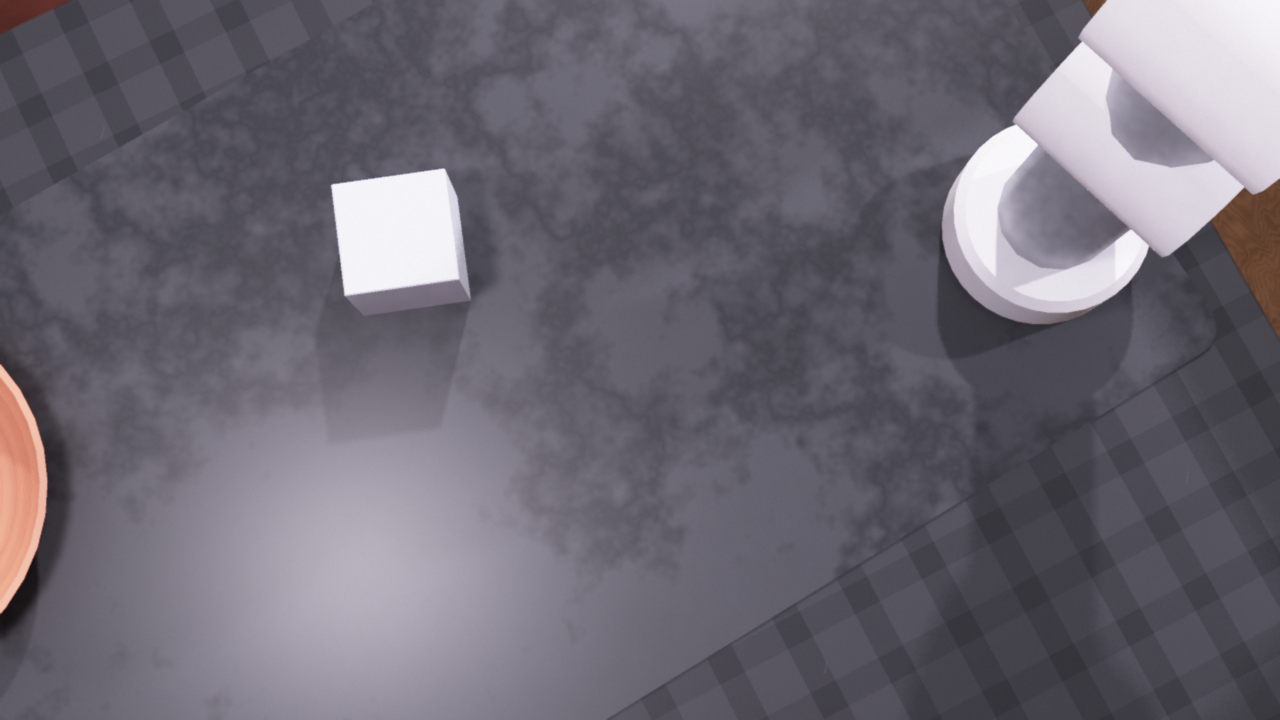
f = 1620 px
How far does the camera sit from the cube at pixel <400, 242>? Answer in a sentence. The estimated depth of the cube at pixel <400, 242> from the camera is 65.0 centimetres.
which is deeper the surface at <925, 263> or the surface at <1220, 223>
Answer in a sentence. Of the surface at <925, 263> and the surface at <1220, 223>, the one farther from the camera is the surface at <1220, 223>.
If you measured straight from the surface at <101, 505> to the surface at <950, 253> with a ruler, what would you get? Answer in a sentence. In the real scene, the surface at <101, 505> and the surface at <950, 253> are separated by 37.3 centimetres, point to point.
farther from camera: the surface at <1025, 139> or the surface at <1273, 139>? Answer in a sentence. Of the surface at <1025, 139> and the surface at <1273, 139>, the more remote from the camera is the surface at <1025, 139>.
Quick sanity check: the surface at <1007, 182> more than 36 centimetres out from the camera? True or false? true
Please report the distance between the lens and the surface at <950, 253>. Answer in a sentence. The range from the camera to the surface at <950, 253> is 68.4 centimetres.
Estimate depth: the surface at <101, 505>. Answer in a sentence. The estimated depth of the surface at <101, 505> from the camera is 68.0 centimetres.
